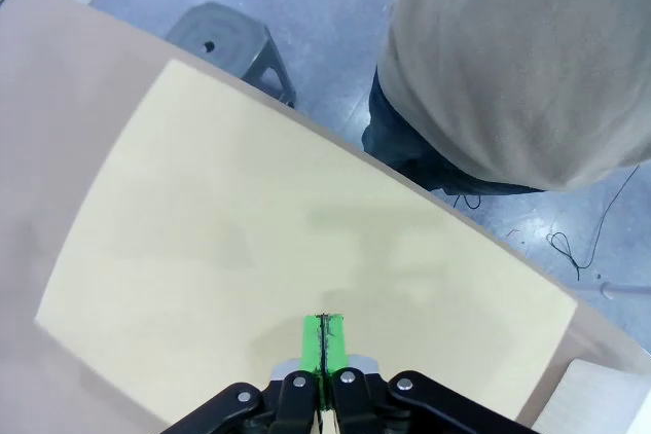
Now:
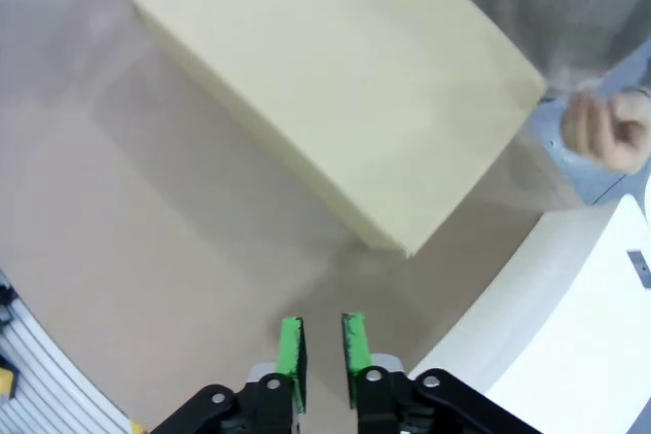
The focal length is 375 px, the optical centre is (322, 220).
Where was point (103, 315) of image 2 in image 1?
out of view
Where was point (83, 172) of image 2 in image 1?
[96, 431]
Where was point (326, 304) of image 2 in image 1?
out of view
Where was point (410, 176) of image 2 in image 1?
out of view
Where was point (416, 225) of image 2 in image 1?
out of view
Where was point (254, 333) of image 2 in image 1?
out of view
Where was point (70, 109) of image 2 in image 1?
[59, 369]
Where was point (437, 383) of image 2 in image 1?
on the gripper
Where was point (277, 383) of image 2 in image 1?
on the gripper
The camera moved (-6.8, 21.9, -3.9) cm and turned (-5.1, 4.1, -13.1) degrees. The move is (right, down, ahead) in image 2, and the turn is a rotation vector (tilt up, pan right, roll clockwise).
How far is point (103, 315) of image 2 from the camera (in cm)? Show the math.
Match in image 1: out of view, so can't triangulate
Depth by eye ≈ 38.8 cm
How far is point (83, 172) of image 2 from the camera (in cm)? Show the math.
Match in image 1: (96, 431)
Lens distortion: too large to triangulate
Depth by eye ≈ 39.2 cm
